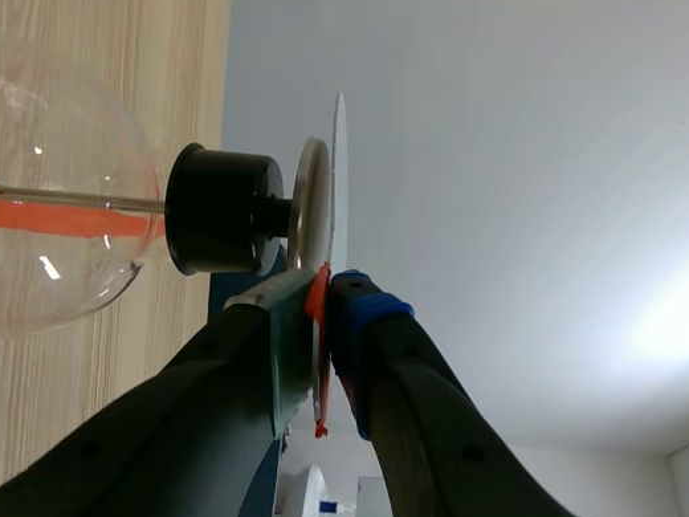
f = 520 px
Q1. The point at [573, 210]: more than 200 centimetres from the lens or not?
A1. no

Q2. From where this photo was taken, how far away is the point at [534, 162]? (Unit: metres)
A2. 1.220 metres

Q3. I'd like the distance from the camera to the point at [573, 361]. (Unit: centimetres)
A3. 193.2 centimetres

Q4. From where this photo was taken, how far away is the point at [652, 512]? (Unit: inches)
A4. 96.8 inches

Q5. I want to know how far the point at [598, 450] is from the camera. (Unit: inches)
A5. 102.8 inches

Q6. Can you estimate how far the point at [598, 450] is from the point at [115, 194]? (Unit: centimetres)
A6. 301.6 centimetres

